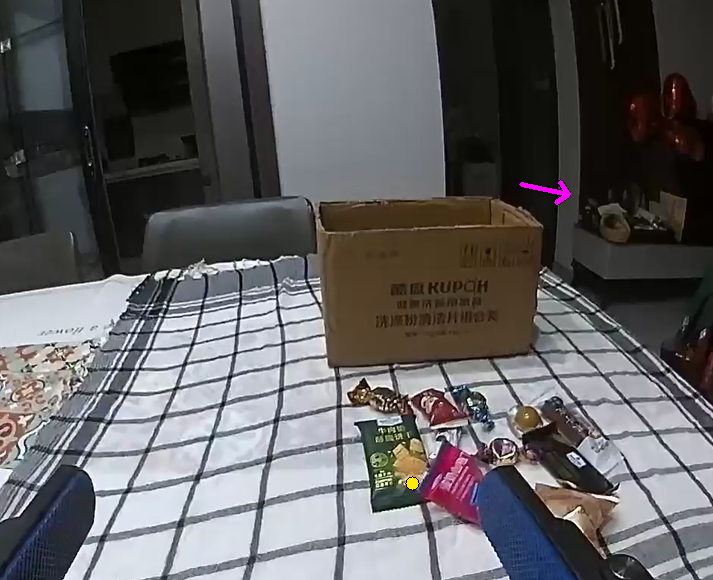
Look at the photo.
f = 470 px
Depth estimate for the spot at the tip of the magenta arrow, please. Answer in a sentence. It's 2670 millimetres away.
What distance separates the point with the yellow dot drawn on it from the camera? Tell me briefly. Roughly 317 millimetres from the viewpoint.
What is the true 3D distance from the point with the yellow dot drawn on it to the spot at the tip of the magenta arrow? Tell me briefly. Around 2788 millimetres.
